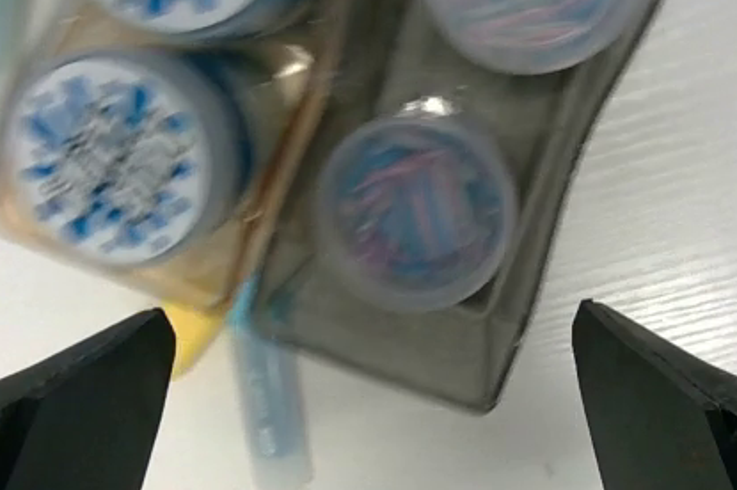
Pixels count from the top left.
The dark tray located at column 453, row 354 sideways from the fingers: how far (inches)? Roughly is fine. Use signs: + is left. -1
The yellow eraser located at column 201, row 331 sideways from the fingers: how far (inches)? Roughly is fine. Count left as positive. 3
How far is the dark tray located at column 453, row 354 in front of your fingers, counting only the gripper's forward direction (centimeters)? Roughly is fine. 6
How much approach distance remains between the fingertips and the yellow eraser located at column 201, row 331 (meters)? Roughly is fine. 0.06
